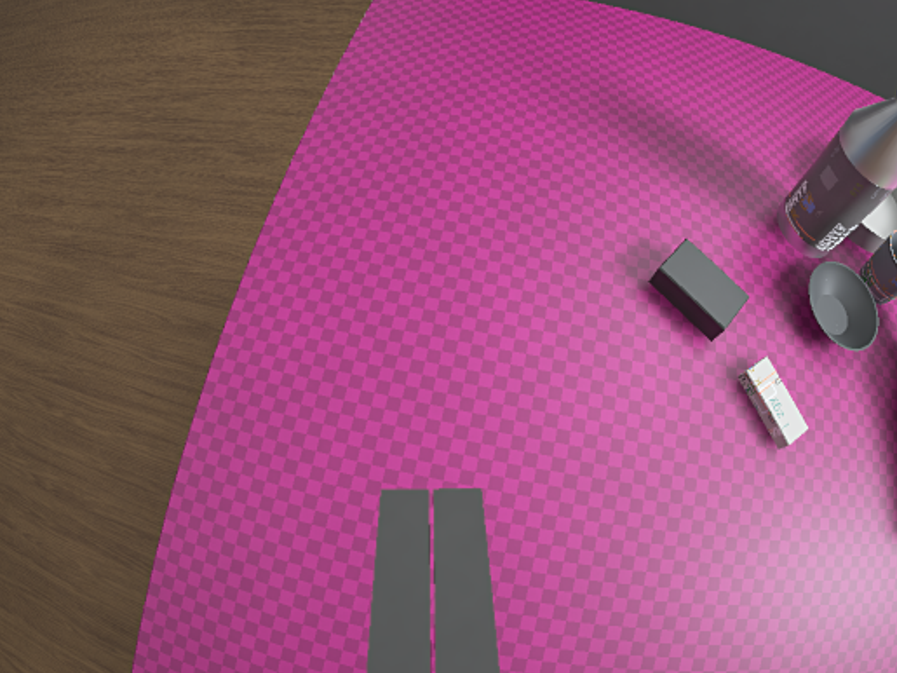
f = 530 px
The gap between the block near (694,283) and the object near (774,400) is 3.3 cm.
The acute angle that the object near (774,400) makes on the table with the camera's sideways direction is 63 deg.
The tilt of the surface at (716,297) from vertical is 90 deg.
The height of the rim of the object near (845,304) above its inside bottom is 2.0 cm.
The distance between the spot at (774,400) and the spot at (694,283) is 10.4 cm.
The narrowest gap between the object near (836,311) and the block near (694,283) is 6.2 cm.
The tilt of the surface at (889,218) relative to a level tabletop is 0 deg.
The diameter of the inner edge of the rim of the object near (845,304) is 7.7 cm.
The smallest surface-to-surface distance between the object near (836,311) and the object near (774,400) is 6.0 cm.
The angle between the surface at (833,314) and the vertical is 90 deg.
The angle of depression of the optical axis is 69 deg.
